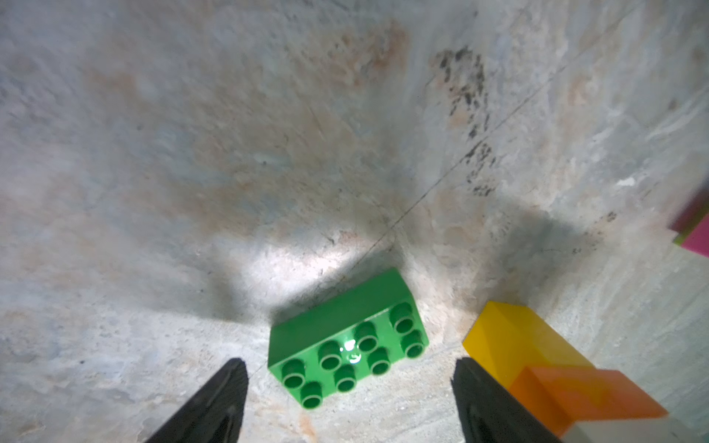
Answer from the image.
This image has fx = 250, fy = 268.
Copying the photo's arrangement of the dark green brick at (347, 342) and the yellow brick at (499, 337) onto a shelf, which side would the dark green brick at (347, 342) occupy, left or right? Left
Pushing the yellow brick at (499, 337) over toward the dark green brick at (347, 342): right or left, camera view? Left
